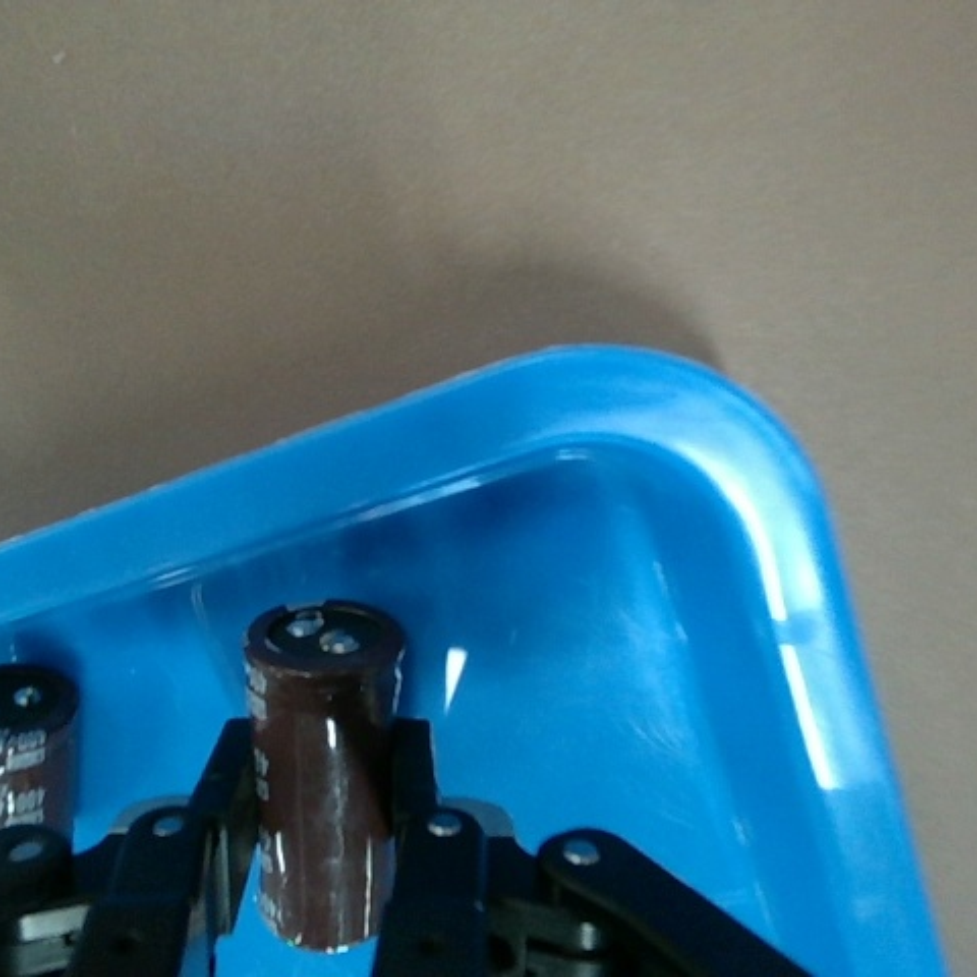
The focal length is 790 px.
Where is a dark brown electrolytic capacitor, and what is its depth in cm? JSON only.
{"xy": [326, 766], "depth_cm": 13.9}
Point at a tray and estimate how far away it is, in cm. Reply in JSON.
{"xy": [693, 591], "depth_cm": 14.3}
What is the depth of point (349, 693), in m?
0.135
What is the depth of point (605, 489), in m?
0.147
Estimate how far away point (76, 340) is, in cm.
15.9
